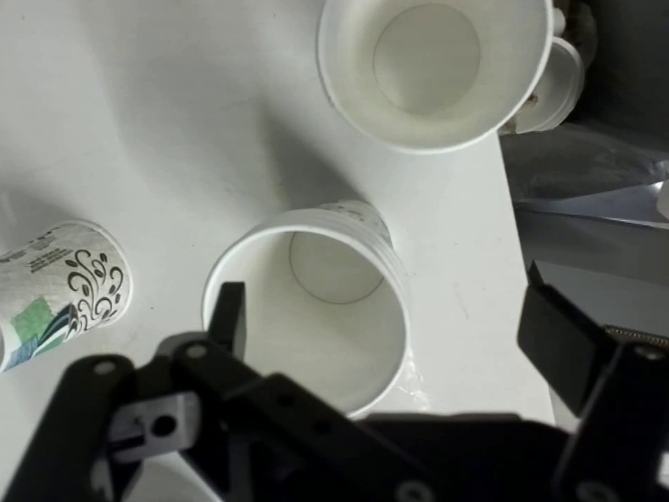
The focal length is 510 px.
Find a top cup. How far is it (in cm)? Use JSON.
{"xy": [431, 65], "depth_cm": 30.0}
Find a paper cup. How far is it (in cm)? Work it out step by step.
Pixel: (50, 291)
Endpoints: (3, 255), (50, 349)
Size in pixels = √((50 - 3)² + (349 - 255)²) = 105 px
Real size ≈ 6.7 cm
Depth = focal length × real size / size in pixels = 510 × 6.7 / 105 = 32.5 cm
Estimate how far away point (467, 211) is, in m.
0.323
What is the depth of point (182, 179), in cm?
36.2
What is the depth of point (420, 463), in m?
0.075
